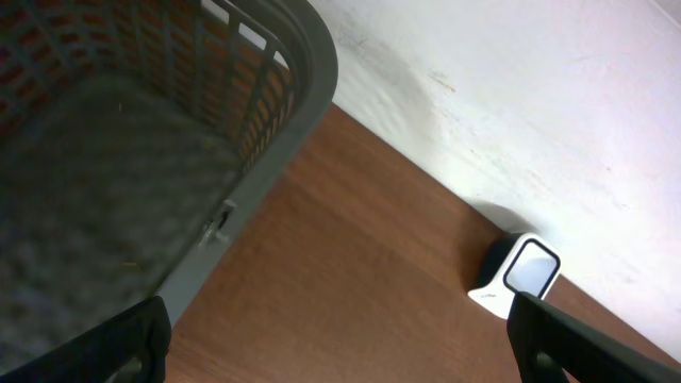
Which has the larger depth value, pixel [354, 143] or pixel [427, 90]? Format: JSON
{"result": "pixel [354, 143]"}

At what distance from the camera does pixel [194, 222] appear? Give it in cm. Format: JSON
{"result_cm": 42.0}

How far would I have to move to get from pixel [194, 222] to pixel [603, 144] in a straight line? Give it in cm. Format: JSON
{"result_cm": 48.6}

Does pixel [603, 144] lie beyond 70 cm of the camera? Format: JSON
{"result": false}

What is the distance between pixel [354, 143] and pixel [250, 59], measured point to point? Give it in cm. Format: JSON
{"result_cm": 27.8}

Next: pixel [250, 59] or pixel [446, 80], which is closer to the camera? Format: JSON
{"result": "pixel [250, 59]"}

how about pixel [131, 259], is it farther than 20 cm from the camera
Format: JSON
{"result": true}

